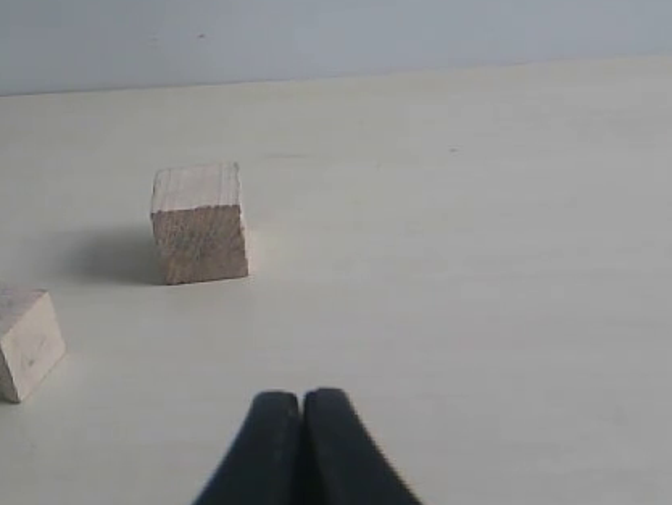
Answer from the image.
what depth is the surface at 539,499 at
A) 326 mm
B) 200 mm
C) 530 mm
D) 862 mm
A) 326 mm
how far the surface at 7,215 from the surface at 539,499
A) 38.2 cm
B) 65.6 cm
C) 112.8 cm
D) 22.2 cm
A) 38.2 cm
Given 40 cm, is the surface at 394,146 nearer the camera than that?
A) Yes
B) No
B) No
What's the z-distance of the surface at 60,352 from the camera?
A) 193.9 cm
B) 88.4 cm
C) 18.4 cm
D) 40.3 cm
D) 40.3 cm
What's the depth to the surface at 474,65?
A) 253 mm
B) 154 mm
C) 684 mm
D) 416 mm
C) 684 mm
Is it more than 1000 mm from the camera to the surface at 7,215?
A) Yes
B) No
B) No
